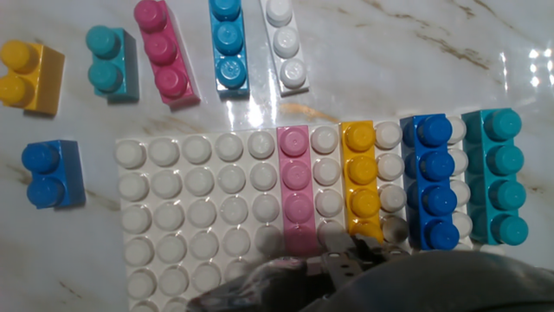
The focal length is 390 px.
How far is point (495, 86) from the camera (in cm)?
43.3
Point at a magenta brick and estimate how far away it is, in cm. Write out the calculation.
Location: (174, 79)
Opposite edges: (149, 58), (181, 48)
Size in the image = √((181 - 149)² + (58 - 48)²) = 34 px
True size ≈ 3.3 cm
Distance = focal length · true size / size in the image = 390 · 3.3 / 34 = 37.9 cm
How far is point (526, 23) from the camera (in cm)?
43.4
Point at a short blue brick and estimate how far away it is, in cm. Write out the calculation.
Location: (50, 159)
Opposite edges: (48, 142), (57, 206)
Size in the image = √((57 - 48)² + (206 - 142)²) = 65 px
True size ≈ 6.1 cm
Distance = focal length · true size / size in the image = 390 · 6.1 / 65 = 36.6 cm
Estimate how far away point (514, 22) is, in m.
0.434
